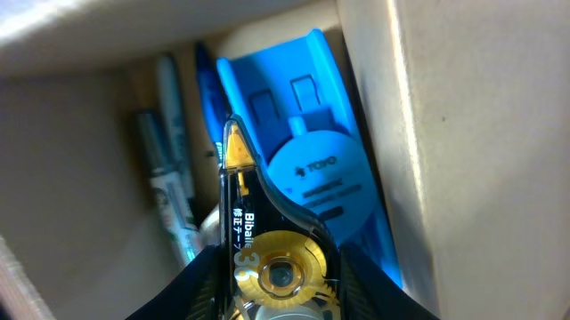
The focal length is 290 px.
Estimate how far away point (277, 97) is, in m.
0.141
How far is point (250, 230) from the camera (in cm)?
8.2
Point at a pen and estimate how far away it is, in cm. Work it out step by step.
Position in the image: (169, 85)
Endpoints: (163, 55), (185, 196)
Size in pixels = √((185 - 163)² + (196 - 55)²) = 143 px
Physical size ≈ 8.3 cm
Depth = focal length × physical size / size in pixels = 290 × 8.3 / 143 = 16.8 cm
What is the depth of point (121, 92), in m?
0.172
